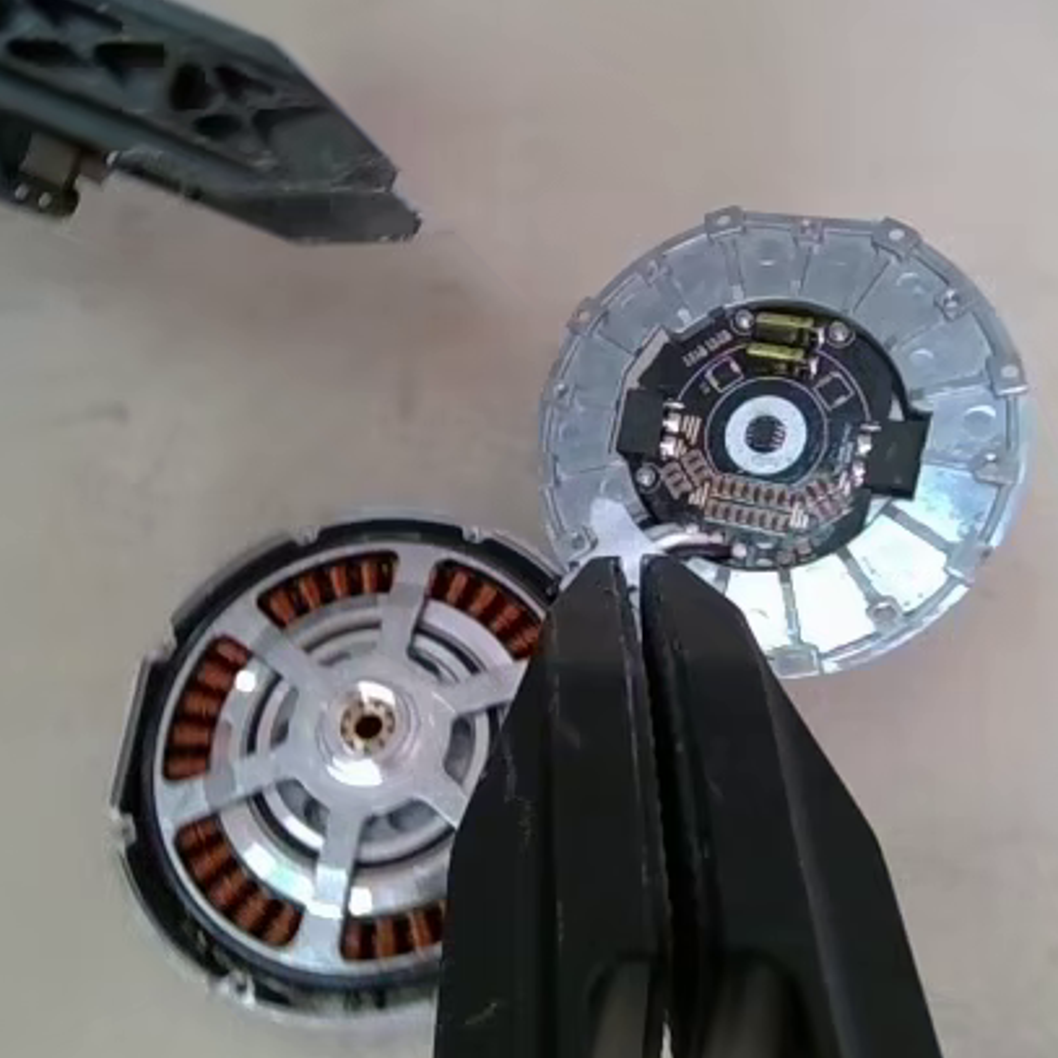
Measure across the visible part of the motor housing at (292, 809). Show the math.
Real size ≈ 8.5 cm
Edge pixels: (237, 994), (380, 521)
Size in the image = √((380 − 237)² + (994 − 521)²) = 494 px
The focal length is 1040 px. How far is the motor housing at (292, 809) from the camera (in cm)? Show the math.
Distance from the camera = focal length × real size ÷ size in the image = 1040 × 8.5 ÷ 494 = 17.9 cm
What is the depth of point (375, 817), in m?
0.178
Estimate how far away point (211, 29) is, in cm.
17.4
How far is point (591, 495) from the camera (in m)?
0.199
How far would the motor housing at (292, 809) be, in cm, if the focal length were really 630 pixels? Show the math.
Distance from the camera = focal length × real size ÷ size in the image = 630 × 8.5 ÷ 494 = 10.8 cm
